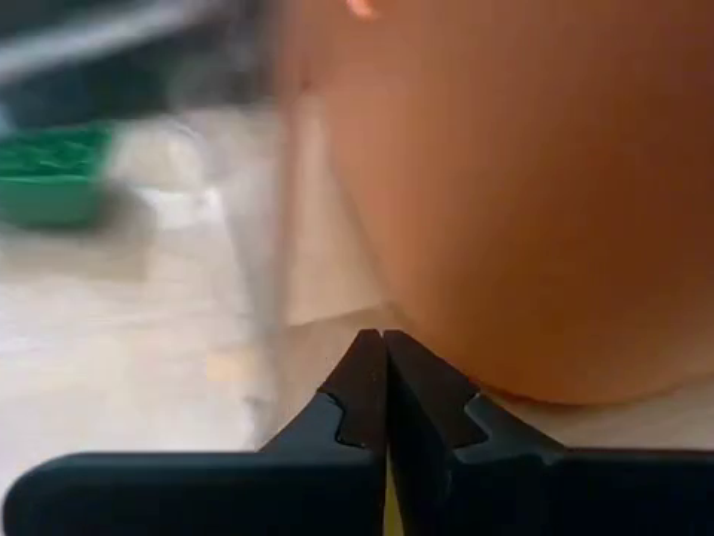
[request] The spot at column 311, row 177 is it farther from camera than the spot at column 632, row 255? Yes or no?
[reply] Yes.
[request] Estimate, in the real 3D scene, the distance from the spot at column 333, row 191 to the spot at column 357, row 84. A rough figure will do.
[reply] Looks like 5 centimetres.
[request] Is the spot at column 357, row 84 nearer to the camera than the spot at column 427, row 445, or the other way round?
[reply] The spot at column 427, row 445 is closer to the camera.
[request] How far do you reckon the spot at column 319, row 405 is from the spot at column 632, row 255? A rough figure will do.
[reply] Close to 6 centimetres.
